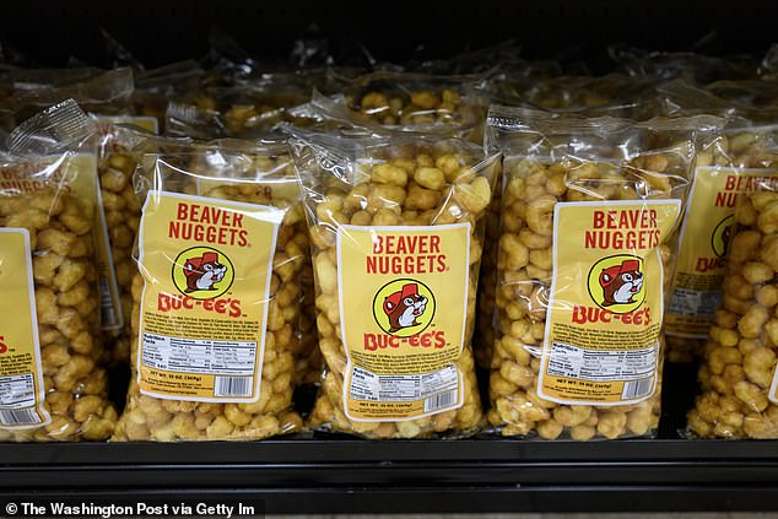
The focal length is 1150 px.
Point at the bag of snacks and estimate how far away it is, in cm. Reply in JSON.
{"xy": [583, 270], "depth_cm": 102.8}
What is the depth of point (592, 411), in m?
1.062
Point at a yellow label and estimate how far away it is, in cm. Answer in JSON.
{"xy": [204, 297], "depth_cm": 103.3}
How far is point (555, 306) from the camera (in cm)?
104.1
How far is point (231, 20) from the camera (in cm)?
130.3
